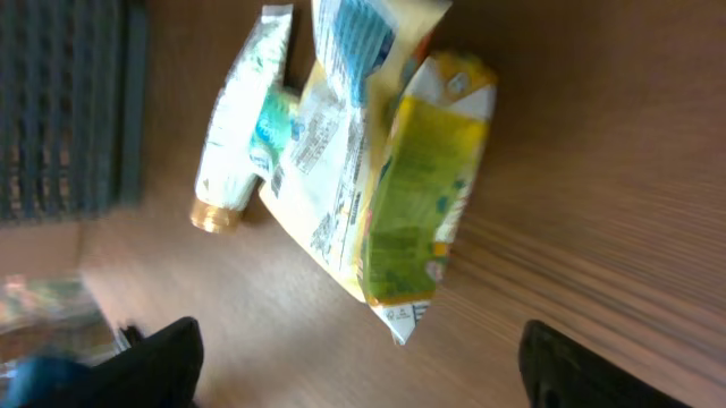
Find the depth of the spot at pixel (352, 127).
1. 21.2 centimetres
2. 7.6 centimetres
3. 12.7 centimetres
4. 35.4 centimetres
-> 1. 21.2 centimetres
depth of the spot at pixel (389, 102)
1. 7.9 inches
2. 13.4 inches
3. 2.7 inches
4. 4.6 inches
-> 1. 7.9 inches
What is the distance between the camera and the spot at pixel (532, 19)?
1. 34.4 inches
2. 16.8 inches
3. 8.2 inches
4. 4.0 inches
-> 3. 8.2 inches
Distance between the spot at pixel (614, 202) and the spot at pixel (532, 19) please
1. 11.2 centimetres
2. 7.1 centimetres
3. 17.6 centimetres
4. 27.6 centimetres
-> 1. 11.2 centimetres
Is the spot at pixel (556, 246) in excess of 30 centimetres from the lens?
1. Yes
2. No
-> 2. No
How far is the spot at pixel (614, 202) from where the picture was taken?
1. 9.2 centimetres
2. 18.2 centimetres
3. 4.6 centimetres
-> 2. 18.2 centimetres
